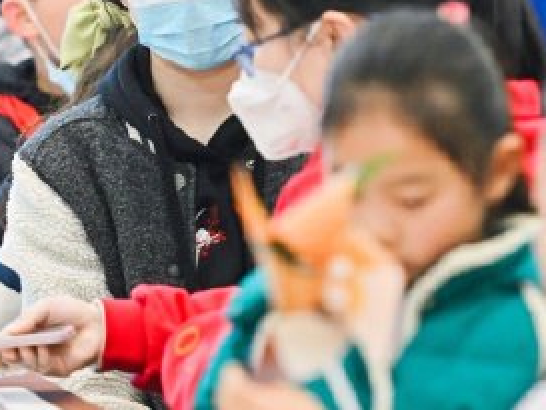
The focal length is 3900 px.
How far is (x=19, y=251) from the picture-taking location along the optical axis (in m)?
4.93

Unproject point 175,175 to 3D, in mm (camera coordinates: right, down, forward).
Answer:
(-123, -37, 4878)

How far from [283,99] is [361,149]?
83cm

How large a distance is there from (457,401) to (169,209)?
1732 millimetres

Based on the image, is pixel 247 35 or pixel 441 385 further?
pixel 247 35

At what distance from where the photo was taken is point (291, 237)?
290 centimetres

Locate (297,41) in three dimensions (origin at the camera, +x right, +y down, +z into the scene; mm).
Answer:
(24, -165, 3921)

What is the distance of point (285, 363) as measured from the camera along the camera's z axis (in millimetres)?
2985

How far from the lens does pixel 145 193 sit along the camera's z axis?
4.87m

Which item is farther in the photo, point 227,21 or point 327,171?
point 227,21

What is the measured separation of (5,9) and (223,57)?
5.20 ft

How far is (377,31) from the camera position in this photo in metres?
3.20

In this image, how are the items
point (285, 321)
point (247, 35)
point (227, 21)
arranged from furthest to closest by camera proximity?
1. point (227, 21)
2. point (247, 35)
3. point (285, 321)

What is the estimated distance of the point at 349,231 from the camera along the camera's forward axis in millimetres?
2937

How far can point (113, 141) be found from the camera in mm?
4912

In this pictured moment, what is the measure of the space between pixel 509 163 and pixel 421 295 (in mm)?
135

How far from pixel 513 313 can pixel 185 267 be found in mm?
1698

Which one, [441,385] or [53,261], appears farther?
[53,261]

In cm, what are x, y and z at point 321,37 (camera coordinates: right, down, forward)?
(5, -17, 388)

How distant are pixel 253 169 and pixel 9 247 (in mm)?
341

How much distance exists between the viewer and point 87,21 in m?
5.57

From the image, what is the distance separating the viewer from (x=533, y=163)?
3.34 metres

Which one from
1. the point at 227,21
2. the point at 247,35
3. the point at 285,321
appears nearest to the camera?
the point at 285,321
